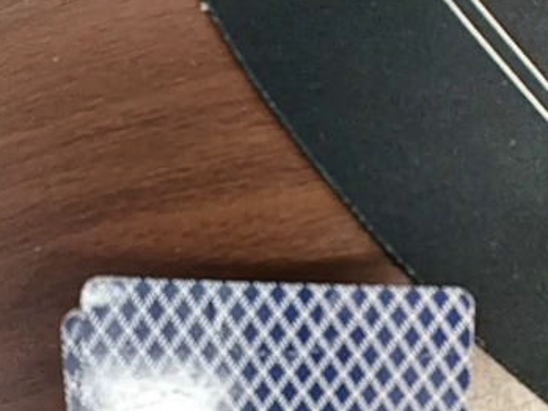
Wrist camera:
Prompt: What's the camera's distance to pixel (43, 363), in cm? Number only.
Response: 9.5

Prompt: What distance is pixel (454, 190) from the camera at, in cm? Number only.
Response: 9.7

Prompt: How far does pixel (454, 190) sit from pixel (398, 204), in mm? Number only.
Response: 12

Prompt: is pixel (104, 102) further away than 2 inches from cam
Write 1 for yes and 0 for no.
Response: 1

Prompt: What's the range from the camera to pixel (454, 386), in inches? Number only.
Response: 2.8

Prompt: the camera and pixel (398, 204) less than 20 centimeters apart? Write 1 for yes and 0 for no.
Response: 1

